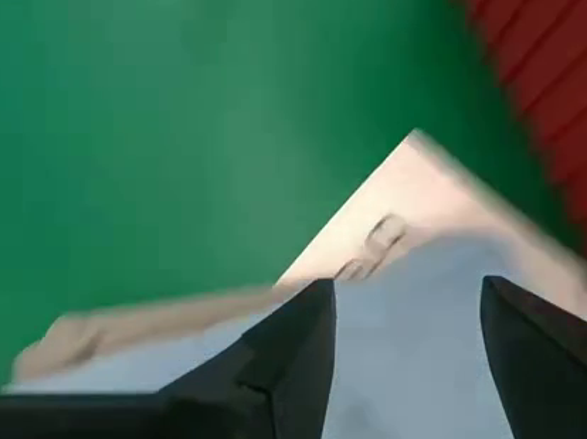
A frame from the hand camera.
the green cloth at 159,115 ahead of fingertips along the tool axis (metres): 0.224
